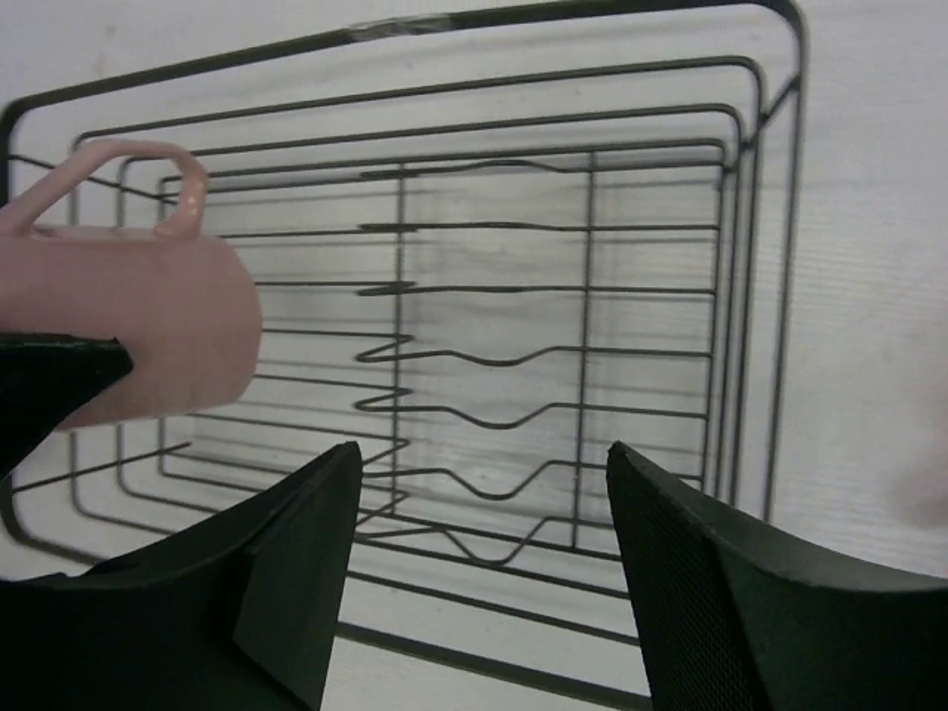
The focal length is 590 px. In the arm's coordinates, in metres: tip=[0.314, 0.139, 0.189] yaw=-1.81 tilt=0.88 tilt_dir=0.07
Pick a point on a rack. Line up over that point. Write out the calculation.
Rack: pixel (787, 224)
Where the gripper would land: (598, 382)
Error right in the image ≈ 0.090 m
Error up in the image ≈ 0.079 m
Image right, in the arm's axes = (cos(yaw), sin(yaw)) = (cos(-1.81), sin(-1.81)) = (-0.237, -0.972)
Image up, in the arm's axes = (-sin(yaw), cos(yaw)) = (0.972, -0.237)
Move = error right · image right + error up · image up = 0.090 · (-0.237, -0.972) + 0.079 · (0.972, -0.237) = (0.055, -0.106) m
Target = tip + move = (0.314, 0.139) + (0.055, -0.106) = (0.369, 0.033) m
Distance to move = √(0.055² + (-0.106)²) = 0.119 m
Lined up before moving (within 0.02 m)? 0.119 ≥ 0.02, so no
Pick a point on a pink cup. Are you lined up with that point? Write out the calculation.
Pink cup: pixel (134, 325)
Where the gripper would land: (598, 382)
Error right in the image ≈ -0.140 m
Error up in the image ≈ 0.029 m
Image right, in the arm's axes = (cos(yaw), sin(yaw)) = (cos(-1.81), sin(-1.81)) = (-0.237, -0.972)
Image up, in the arm's axes = (-sin(yaw), cos(yaw)) = (0.972, -0.237)
Move = error right · image right + error up · image up = -0.140 · (-0.237, -0.972) + 0.029 · (0.972, -0.237) = (0.061, 0.129) m
Target = tip + move = (0.314, 0.139) + (0.061, 0.129) = (0.375, 0.268) m
Distance to move = √(0.061² + 0.129²) = 0.143 m
Lined up (within 0.02 m)? 0.143 ≥ 0.02, so no
